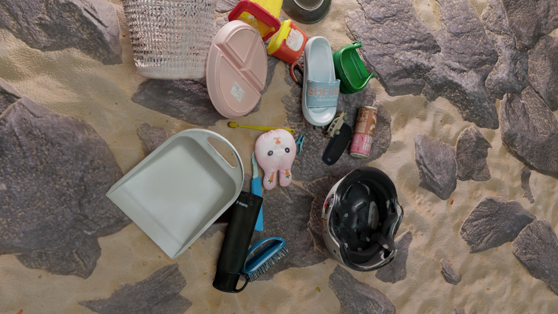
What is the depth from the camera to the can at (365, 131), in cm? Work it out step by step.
Opposite edges: (369, 106), (358, 157)
Actual size parallel to the image plane ~ 15.5 cm
Size in pixels = sqrt((369 - 358)**2 + (157 - 106)**2) = 52 px
Focal length ~ 400 px
Depth = focal length * actual size / size in pixels = 400 * 15.5 / 52 = 119.2 cm
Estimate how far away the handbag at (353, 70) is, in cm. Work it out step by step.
Opposite edges: (342, 47), (360, 90)
Actual size parallel to the image plane ~ 13.4 cm
Size in pixels = sqrt((360 - 342)**2 + (90 - 47)**2) = 47 px
Depth = focal length * actual size / size in pixels = 400 * 13.4 / 47 = 114.0 cm
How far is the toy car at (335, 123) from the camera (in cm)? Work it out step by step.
Opposite edges: (346, 113), (326, 138)
Actual size parallel to the image plane ~ 9.2 cm
Size in pixels = sqrt((346 - 326)**2 + (138 - 113)**2) = 32 px
Depth = focal length * actual size / size in pixels = 400 * 9.2 / 32 = 115.0 cm
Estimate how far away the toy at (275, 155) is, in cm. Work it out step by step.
Opposite edges: (271, 130), (271, 189)
Actual size parallel to the image plane ~ 15.8 cm
Size in pixels = 189 - 130 = 59 px
Depth = focal length * actual size / size in pixels = 400 * 15.8 / 59 = 107.1 cm
